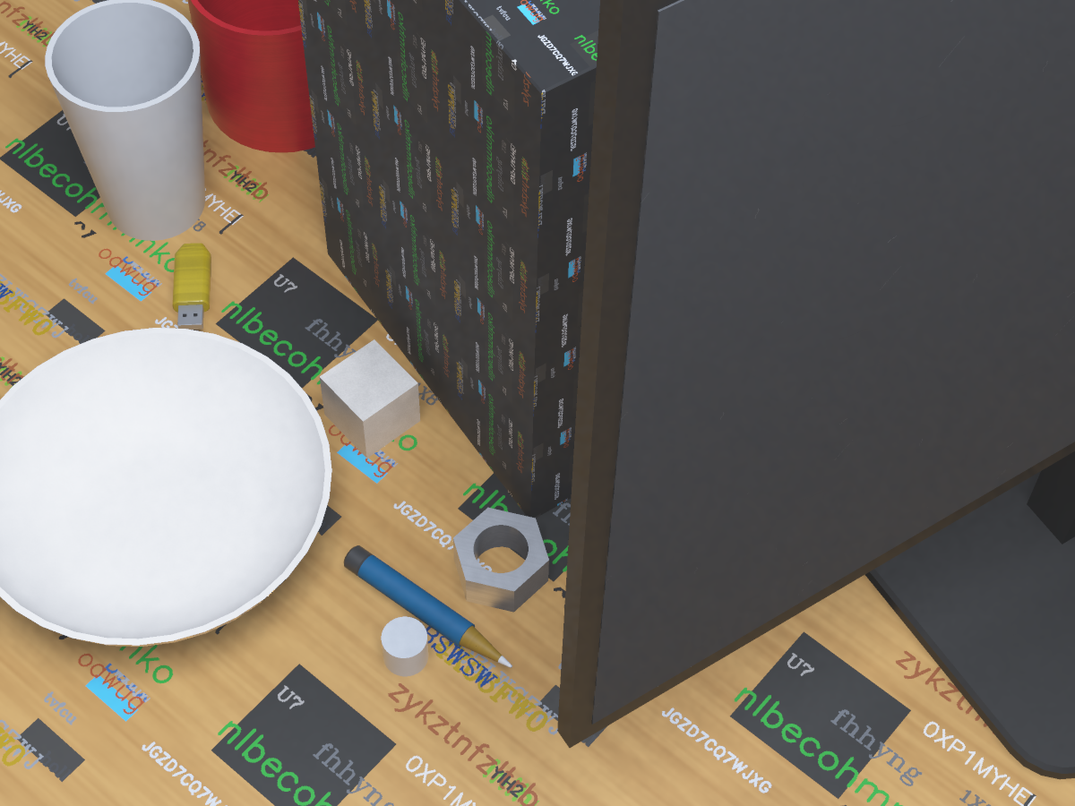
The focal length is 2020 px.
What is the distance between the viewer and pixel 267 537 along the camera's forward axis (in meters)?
0.919

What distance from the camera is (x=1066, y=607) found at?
905mm

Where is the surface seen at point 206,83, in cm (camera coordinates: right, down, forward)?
(-17.0, -16.4, 104.2)

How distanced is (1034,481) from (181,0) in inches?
20.77

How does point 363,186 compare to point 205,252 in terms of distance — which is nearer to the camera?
point 363,186

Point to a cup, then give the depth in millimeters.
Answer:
(140, 140), 945 millimeters

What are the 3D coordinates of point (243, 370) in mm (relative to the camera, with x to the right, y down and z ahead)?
(-137, -15, 943)

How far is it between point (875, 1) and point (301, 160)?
0.623 metres

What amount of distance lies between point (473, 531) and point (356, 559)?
0.054 meters

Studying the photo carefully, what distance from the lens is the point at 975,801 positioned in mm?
865

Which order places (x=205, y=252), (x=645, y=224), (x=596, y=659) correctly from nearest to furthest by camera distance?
(x=645, y=224)
(x=596, y=659)
(x=205, y=252)

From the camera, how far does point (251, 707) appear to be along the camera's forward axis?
2.899 ft

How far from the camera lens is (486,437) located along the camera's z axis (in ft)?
3.059

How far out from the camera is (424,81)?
782 millimetres

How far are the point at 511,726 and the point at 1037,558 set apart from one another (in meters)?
0.251

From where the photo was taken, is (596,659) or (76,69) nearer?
(596,659)

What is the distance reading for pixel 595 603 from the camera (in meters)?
0.638

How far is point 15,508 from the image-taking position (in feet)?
3.011

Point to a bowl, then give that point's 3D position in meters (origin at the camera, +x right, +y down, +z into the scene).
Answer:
[155, 485], at (-0.177, 0.038, 0.939)
